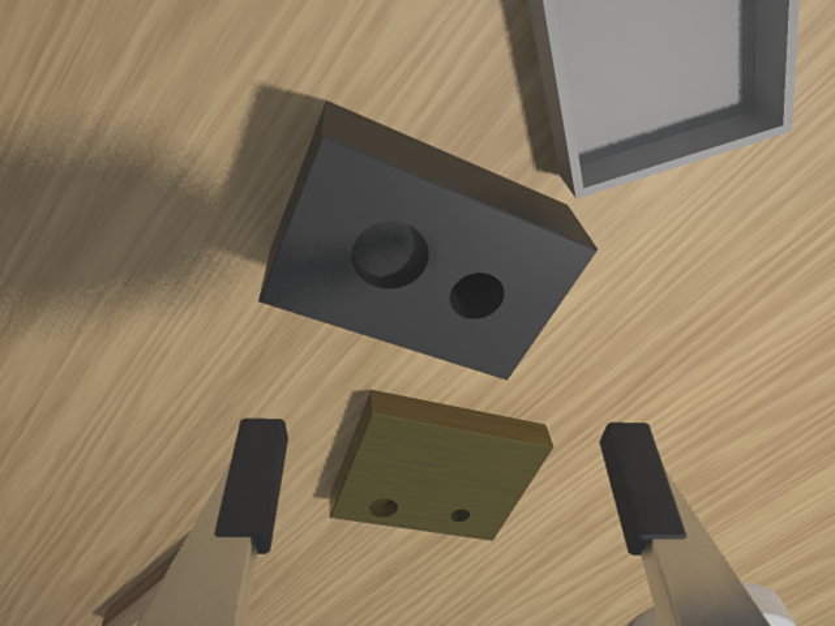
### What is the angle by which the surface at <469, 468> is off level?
about 0°

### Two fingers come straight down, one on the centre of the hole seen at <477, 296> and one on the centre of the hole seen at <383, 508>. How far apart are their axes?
about 12 cm

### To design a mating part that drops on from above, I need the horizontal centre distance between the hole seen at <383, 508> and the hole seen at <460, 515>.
about 3 cm

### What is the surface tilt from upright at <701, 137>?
about 0°

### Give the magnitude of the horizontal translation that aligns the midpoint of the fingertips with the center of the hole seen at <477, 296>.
about 2 cm

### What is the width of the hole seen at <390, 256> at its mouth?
about 2 cm

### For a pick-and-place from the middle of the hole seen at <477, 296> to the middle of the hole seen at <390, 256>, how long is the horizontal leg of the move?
about 3 cm

